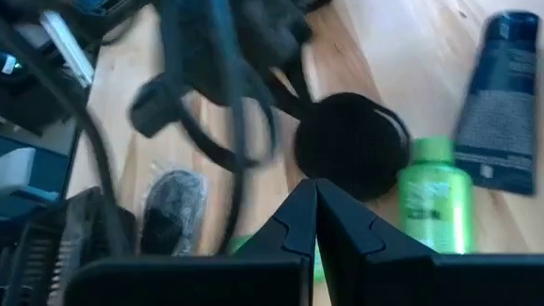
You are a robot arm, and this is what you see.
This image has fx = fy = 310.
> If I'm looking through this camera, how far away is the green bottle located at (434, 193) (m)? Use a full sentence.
Relative to the camera, the green bottle located at (434, 193) sits at a depth of 0.16 m.
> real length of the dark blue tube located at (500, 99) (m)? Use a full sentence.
End to end, the dark blue tube located at (500, 99) spans about 0.11 m.
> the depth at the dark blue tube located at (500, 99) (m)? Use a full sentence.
From the viewpoint of this photo, the dark blue tube located at (500, 99) is 0.17 m away.
